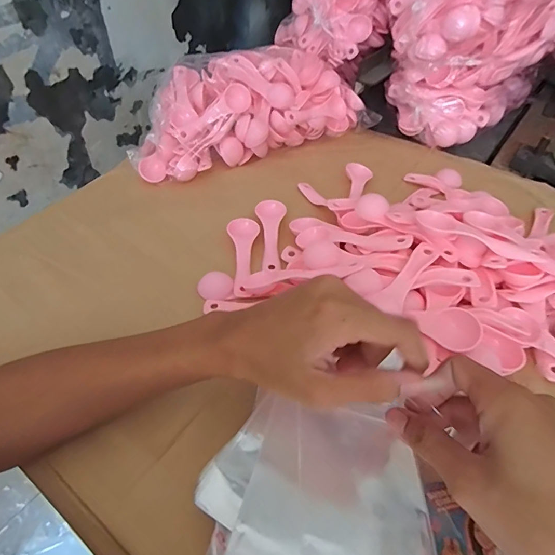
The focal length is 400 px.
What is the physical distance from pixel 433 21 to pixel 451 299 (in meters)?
0.37

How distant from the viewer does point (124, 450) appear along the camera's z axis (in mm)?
285

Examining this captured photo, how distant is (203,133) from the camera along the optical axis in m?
0.52

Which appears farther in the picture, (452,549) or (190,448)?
(190,448)

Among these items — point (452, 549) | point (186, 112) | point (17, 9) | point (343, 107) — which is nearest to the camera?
point (452, 549)

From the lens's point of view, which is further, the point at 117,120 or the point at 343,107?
the point at 117,120

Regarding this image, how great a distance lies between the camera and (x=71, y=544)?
957mm

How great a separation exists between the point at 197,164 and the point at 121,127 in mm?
692

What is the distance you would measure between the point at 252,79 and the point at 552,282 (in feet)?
1.42

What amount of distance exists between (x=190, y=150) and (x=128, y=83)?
0.68 metres

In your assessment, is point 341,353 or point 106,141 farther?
point 106,141

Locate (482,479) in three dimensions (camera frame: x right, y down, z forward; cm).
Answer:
(9.6, 9.5, 20.0)

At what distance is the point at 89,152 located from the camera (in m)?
1.02

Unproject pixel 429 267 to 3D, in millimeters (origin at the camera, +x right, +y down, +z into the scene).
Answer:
(132, -9, 364)

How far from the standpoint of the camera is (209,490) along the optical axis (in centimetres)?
24.6

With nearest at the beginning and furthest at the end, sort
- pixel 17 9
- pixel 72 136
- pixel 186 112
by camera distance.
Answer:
pixel 186 112 → pixel 17 9 → pixel 72 136

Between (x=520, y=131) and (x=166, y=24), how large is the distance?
88.2 cm

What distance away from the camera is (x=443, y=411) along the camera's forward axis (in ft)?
0.83

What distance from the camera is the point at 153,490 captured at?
274 mm

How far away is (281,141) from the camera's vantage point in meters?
0.56

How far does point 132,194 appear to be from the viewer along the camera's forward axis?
0.50 metres

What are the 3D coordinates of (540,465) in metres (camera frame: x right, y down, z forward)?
(0.116, 0.083, 0.189)

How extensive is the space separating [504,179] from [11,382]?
0.61 meters
